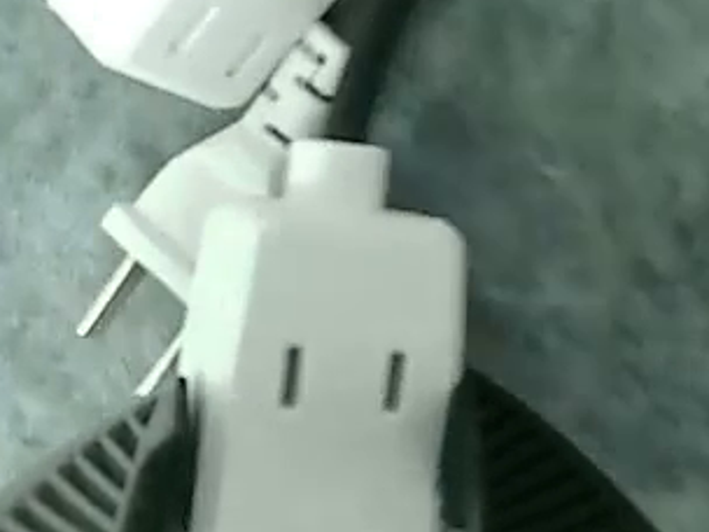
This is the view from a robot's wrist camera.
From where this photo was taken, how far away is the surface at (136,120)? Answer in m. Use a full sentence. Answer: The distance from the camera to the surface at (136,120) is 0.165 meters.
Is the surface at (316,113) more than 0.12 meters from where the picture was taken? Answer: yes
Give me the range from the camera to the surface at (22,514). Answer in m. Use a full sentence. Answer: The surface at (22,514) lies at roughly 0.099 meters from the camera.
